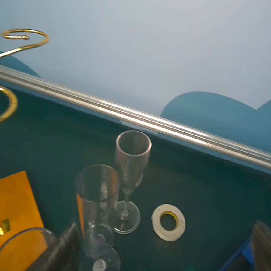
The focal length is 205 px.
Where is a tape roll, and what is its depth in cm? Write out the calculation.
Pixel: (169, 235)
Edges: (156, 234), (180, 210)
Size in the image = sqrt((180 - 156)^2 + (234 - 210)^2) = 34 px
Physical size: about 7.3 cm
Depth = focal length * physical size / size in the image = 205 * 7.3 / 34 = 44.0 cm
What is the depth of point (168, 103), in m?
0.597
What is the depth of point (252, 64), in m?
0.483
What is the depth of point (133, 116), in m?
0.594
